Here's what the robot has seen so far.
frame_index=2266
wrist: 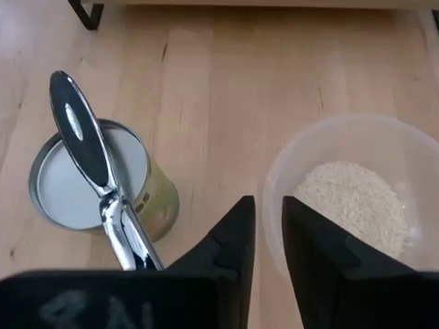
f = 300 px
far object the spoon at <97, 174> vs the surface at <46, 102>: the surface at <46, 102>
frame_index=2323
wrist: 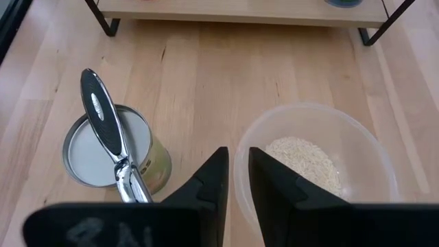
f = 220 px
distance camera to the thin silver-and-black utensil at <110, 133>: 161 mm
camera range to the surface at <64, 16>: 352 mm
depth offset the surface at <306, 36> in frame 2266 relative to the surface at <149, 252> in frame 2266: 176 mm
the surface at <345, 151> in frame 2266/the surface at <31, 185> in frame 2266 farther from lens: the surface at <345, 151> in frame 2266
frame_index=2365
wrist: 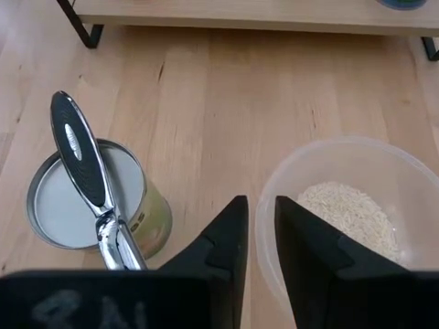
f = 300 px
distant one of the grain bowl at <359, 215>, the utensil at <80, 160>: the grain bowl
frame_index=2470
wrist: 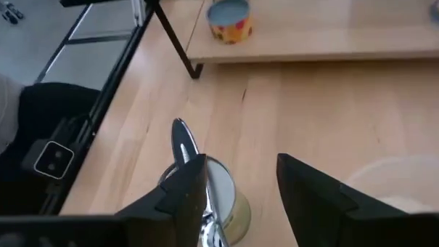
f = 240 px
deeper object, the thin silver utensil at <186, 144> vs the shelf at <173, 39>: the shelf
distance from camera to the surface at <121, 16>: 1934 mm
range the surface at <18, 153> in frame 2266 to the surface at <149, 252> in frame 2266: 220 mm
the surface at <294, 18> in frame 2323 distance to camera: 301 mm
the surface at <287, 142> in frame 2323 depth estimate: 261 mm
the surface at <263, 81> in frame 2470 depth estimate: 345 mm
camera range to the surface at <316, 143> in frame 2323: 263 mm
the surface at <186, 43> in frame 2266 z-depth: 325 mm
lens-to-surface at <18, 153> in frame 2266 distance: 291 mm
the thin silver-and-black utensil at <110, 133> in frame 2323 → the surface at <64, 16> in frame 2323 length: 313 mm
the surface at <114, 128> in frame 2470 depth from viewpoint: 371 mm
